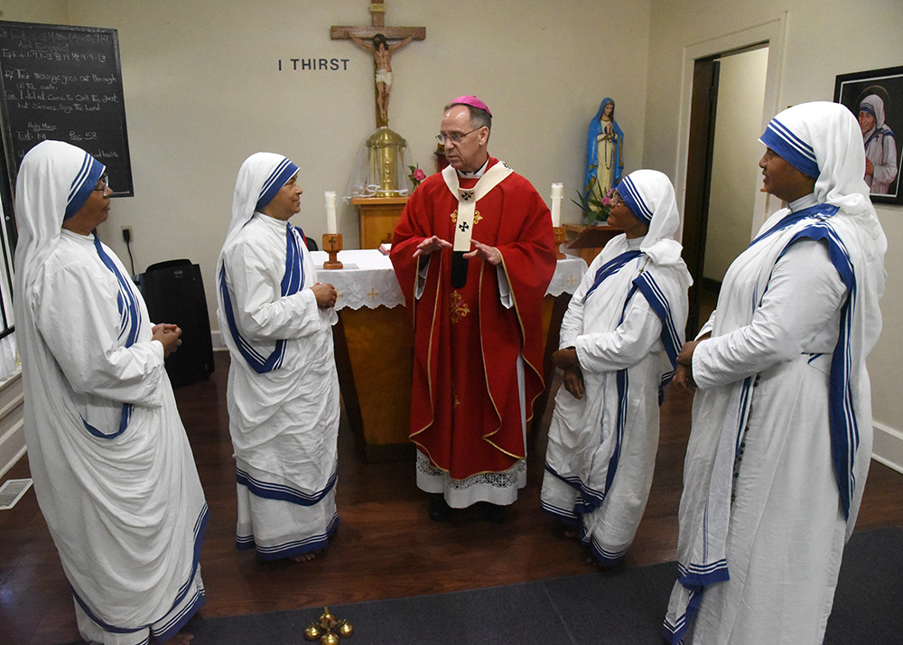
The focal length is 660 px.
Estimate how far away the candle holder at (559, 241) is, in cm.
319.7
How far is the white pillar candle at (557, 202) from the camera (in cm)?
314.8
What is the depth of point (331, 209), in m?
2.975
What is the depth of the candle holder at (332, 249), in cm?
298.4
